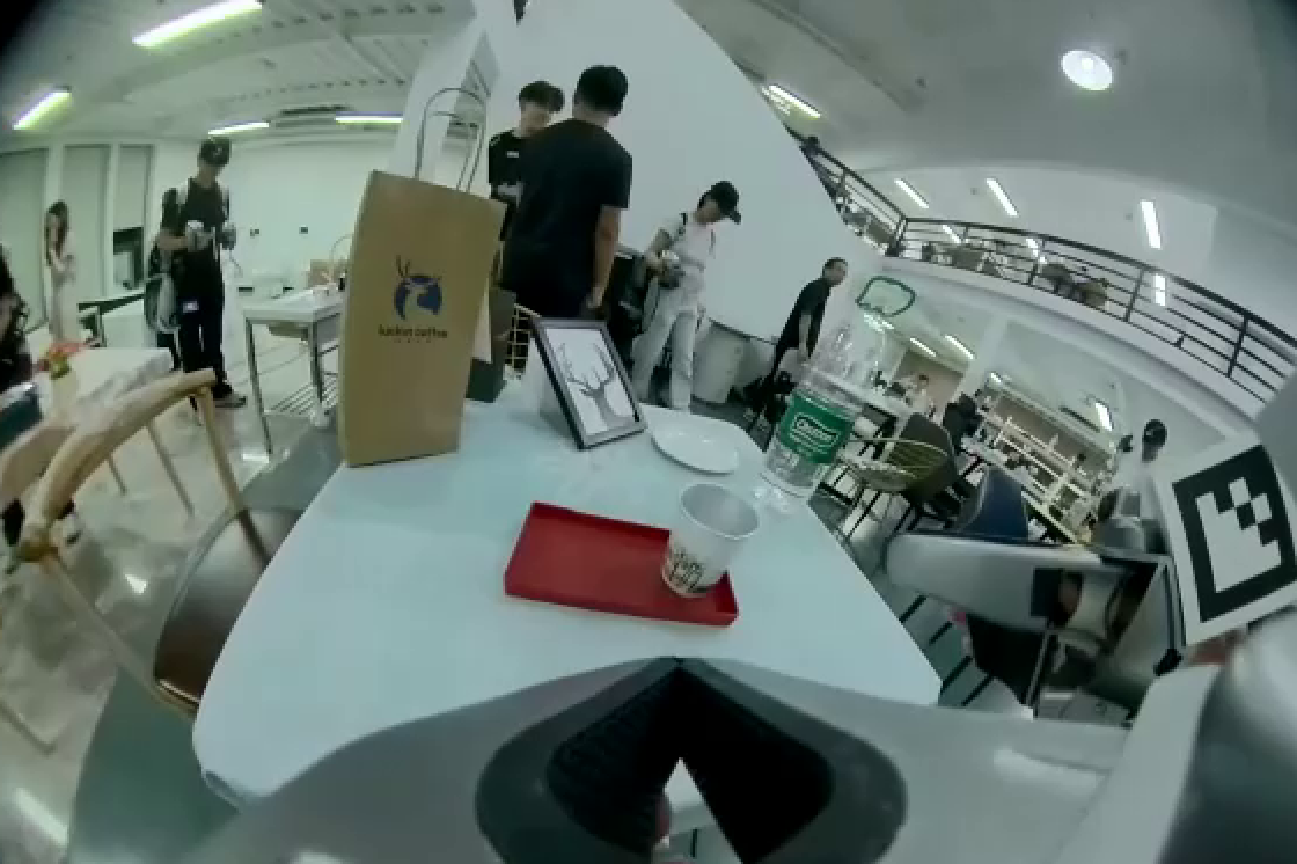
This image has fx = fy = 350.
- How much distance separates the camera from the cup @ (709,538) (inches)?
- 10 inches
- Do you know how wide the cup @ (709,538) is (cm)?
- 6 centimetres
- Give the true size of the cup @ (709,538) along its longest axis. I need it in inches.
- 4 inches
